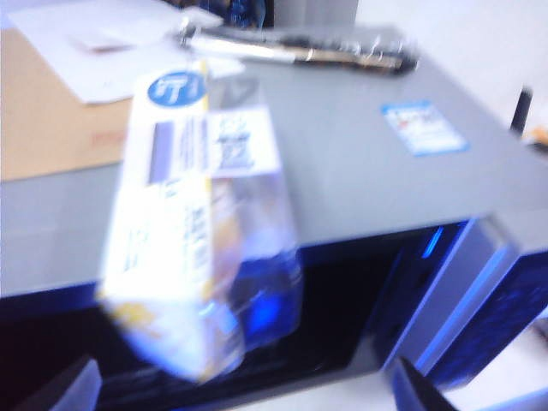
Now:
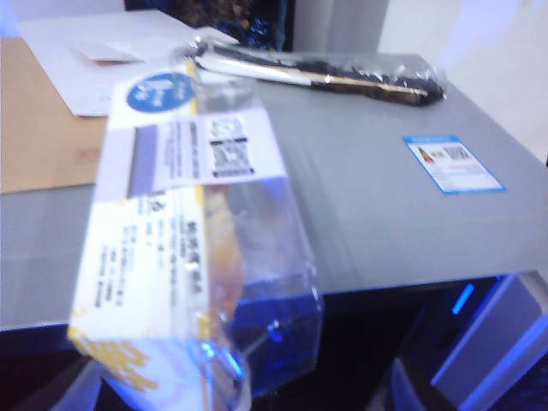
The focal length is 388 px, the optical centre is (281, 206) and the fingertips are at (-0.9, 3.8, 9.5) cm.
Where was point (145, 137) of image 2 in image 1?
[164, 132]
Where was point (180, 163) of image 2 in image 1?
[192, 156]
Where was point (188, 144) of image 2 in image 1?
[200, 138]
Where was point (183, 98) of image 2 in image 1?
[196, 95]
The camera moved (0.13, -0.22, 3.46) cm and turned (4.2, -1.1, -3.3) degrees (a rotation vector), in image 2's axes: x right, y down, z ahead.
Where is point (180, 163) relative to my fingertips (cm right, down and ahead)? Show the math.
In image 1: (192, 156)
Lens distortion: small
Without the rotation = (192, 156) rotated by (-4.2, 1.1, 3.3) degrees = (203, 180)
Parallax in x = 203 − 180 = 23 px
Pixels from centre = 203 − 281 = -78 px
Depth = (focal length × move right − pixels from centre × move ahead) / parallax = (388 × 0.13 − (-78) × 3.46) / 23 = (50.44 − (-269.88)) / 23 = 320.32 / 23 = 13.9 cm
Right of the camera = (x − centre x) × depth / focal length = (180 − 281) × 13.9 / 388 = -3.6 cm
Down from the camera = (y − centre y) × depth / focal length = (163 − 206) × 13.9 / 388 = -1.5 cm
From the fingertips = (right, down, depth) − fingertips = (-3.6, -1.5, 13.9) − (-0.9, 3.8, 9.5) = (-2.7, -5.3, 4.4) cm
Between the fingers? no
